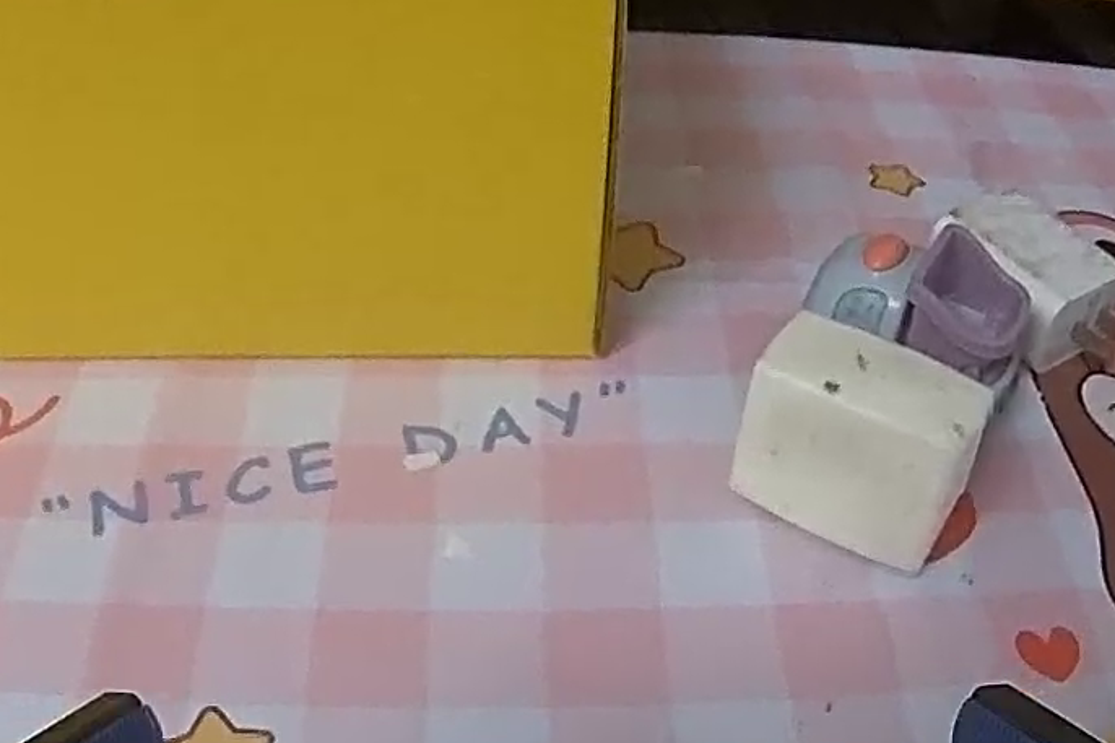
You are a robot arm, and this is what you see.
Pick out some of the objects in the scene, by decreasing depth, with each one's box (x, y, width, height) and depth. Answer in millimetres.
1. purple plastic object: [902, 228, 127, 154], 318 mm
2. white cube: [730, 311, 266, 263], 269 mm

